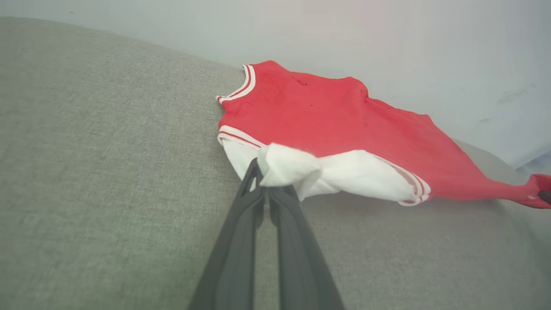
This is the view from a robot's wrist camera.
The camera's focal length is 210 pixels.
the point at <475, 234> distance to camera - 24.1 cm
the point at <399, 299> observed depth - 15.9 cm
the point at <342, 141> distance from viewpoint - 25.3 cm
